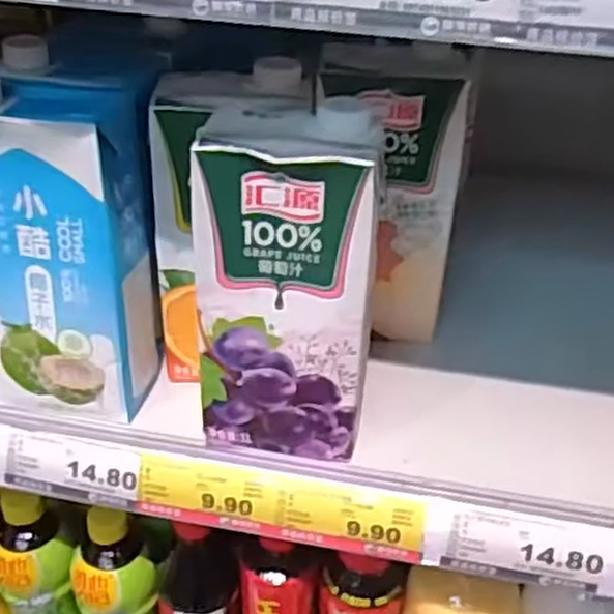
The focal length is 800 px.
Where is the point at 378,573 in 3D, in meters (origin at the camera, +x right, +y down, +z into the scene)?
(0.051, 0.188, 0.559)

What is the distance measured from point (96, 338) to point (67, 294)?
0.103ft

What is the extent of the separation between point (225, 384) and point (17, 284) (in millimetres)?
132

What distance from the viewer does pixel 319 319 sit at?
43.2 centimetres

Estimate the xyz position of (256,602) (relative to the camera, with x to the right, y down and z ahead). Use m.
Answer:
(-0.038, 0.219, 0.586)

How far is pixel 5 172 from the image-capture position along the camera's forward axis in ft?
1.41

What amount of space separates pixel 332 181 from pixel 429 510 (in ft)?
0.67

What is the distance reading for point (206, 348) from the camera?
450 millimetres

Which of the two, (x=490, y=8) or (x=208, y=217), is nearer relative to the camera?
(x=490, y=8)

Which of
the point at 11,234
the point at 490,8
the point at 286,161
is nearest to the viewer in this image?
the point at 490,8

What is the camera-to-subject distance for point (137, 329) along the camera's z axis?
19.31 inches

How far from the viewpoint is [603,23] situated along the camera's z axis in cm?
29.9

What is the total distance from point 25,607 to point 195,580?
146 millimetres

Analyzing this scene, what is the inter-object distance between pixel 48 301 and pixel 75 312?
0.053ft

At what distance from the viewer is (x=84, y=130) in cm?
40.3

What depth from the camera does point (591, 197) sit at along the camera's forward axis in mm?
839

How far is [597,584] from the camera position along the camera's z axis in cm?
45.3

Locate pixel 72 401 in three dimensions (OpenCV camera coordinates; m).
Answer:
(-0.145, 0.058, 0.494)

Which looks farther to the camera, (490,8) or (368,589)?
(368,589)

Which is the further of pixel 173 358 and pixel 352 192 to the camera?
pixel 173 358

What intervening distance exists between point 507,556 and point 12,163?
1.153ft

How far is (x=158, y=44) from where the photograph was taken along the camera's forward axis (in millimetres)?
507

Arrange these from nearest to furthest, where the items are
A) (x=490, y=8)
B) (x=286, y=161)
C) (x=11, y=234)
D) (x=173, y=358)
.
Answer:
(x=490, y=8), (x=286, y=161), (x=11, y=234), (x=173, y=358)
